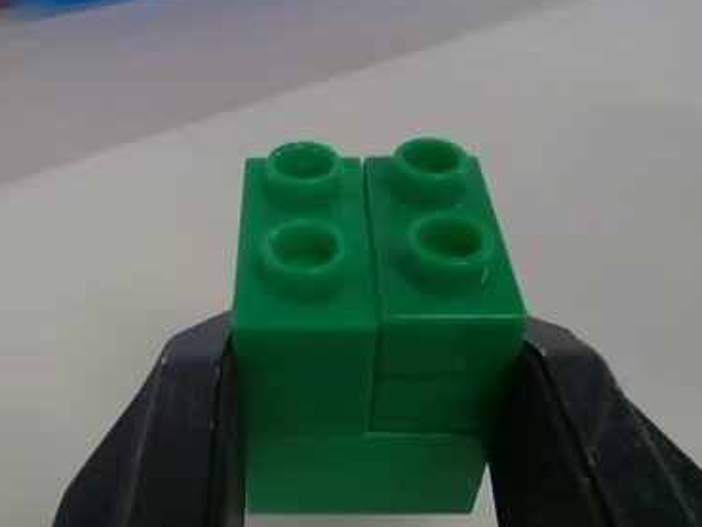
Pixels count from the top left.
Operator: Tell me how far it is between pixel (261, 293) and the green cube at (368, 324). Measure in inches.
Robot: The real-world distance between pixel (261, 293) and the green cube at (368, 324) is approximately 0.5 inches.
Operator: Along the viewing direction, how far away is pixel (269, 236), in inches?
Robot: The camera's distance to pixel (269, 236) comes out to 3.4 inches.
